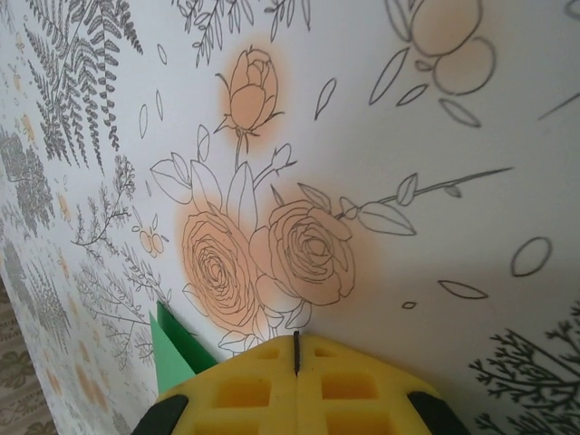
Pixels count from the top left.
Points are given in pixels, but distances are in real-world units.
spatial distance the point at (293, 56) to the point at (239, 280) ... 6 centimeters.
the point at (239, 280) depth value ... 11 centimeters.
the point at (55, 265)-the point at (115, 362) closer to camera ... The point at (115, 362).
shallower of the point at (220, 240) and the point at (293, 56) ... The point at (293, 56).
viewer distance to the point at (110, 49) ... 12 centimeters.
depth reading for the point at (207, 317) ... 13 centimeters.
